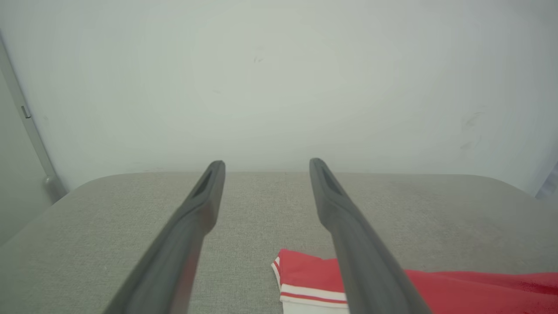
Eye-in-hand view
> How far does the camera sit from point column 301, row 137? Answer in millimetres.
I'd say 690 millimetres.
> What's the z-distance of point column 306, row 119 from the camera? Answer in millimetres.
668 millimetres or so.
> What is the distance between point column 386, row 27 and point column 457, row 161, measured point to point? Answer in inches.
Estimated: 22.3 inches.
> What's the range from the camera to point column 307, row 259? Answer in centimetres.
29.8 centimetres, roughly.
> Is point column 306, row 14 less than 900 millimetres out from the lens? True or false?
true
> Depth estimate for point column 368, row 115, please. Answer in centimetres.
Point column 368, row 115 sits about 67.8 centimetres away.
